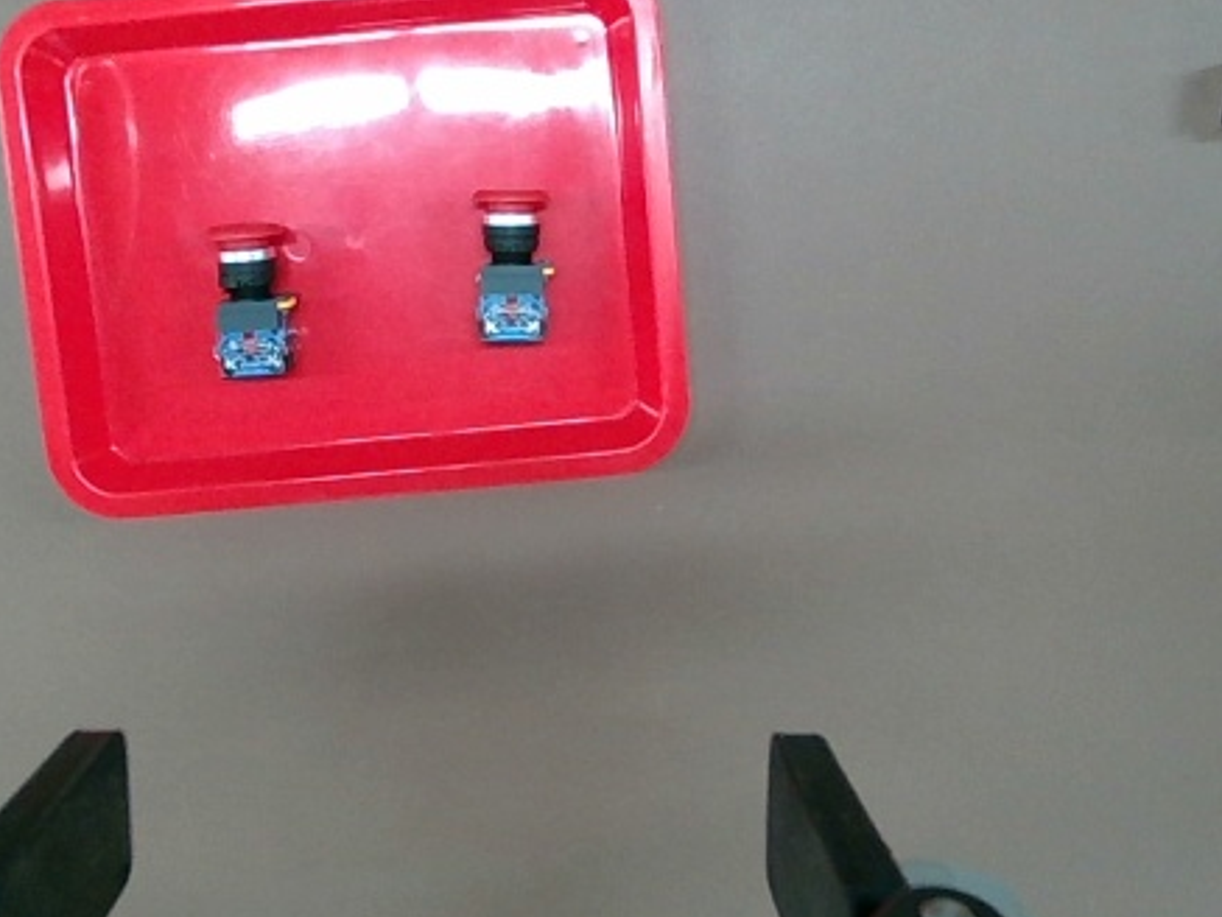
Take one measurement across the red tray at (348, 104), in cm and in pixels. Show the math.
Physical size: about 32.8 cm
Opposite edges: (22, 263), (671, 205)
Apparent size = sqrt((671 - 22)^2 + (263 - 205)^2) = 652 px
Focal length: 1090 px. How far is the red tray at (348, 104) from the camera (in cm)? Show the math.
Depth = focal length * physical size / apparent size = 1090 * 32.8 / 652 = 54.8 cm
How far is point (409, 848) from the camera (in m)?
0.61
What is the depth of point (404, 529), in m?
0.59
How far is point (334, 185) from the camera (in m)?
0.57
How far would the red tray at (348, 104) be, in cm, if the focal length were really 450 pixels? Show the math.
Depth = focal length * physical size / apparent size = 450 * 32.8 / 652 = 22.6 cm
